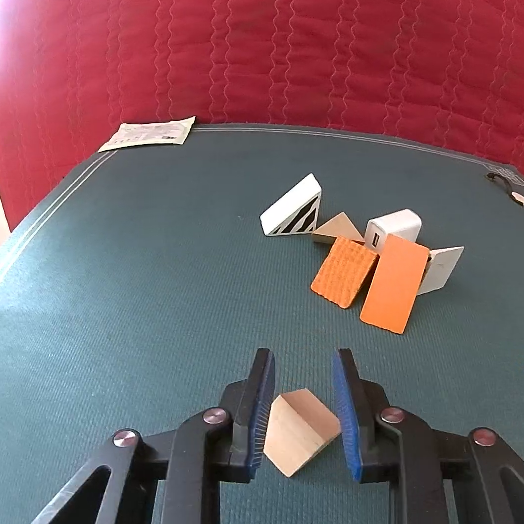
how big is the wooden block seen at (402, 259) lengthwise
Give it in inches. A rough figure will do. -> approx. 2 inches
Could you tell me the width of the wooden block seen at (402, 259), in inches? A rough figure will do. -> approx. 1 inch
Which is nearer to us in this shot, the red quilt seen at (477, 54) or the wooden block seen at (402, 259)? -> the wooden block
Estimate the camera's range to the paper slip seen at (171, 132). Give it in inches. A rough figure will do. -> approx. 16 inches
